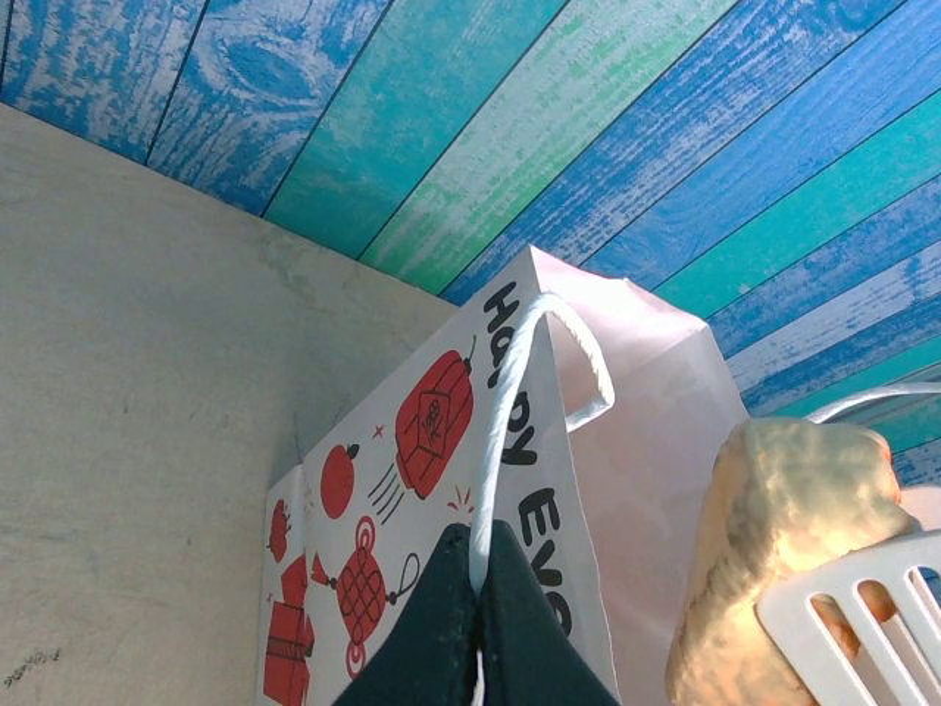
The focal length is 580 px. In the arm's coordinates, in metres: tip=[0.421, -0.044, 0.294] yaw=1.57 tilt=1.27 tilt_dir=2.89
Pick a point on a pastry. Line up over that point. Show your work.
Pastry: pixel (780, 514)
Spot straight below the gripper: below the picture
Error right in the picture ≈ 0.087 m
Error up in the picture ≈ 0.026 m
Picture right, in the arm's axes = (cos(yaw), sin(yaw)) = (cos(1.57), sin(1.57)) = (0.001, 1.000)
Picture up, in the arm's axes = (-sin(yaw), cos(yaw)) = (-1.000, 0.001)
Move = error right · picture right + error up · picture up = 0.087 · (0.001, 1.000) + 0.026 · (-1.000, 0.001) = (-0.026, 0.087) m
Goal = tip + move = (0.421, -0.044) + (-0.026, 0.087) = (0.395, 0.043) m
Distance to move = √((-0.026)² + 0.087²) = 0.091 m
Lined up before the move (within 0.02 m)? 0.091 ≥ 0.02, so no
